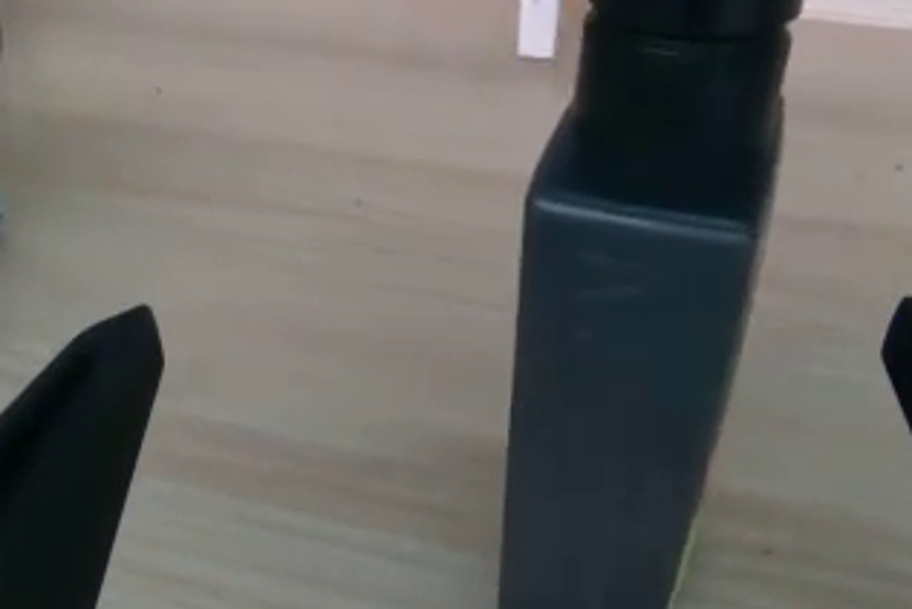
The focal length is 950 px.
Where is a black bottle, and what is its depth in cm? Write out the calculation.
Position in the image: (647, 215)
Edge pixels: (527, 227), (753, 277)
Apparent size = sqrt((753 - 527)^2 + (277 - 227)^2) = 231 px
Actual size: about 3.2 cm
Depth = focal length * actual size / apparent size = 950 * 3.2 / 231 = 13.2 cm
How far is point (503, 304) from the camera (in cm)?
29.2
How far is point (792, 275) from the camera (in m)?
0.303
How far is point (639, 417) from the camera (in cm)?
15.1
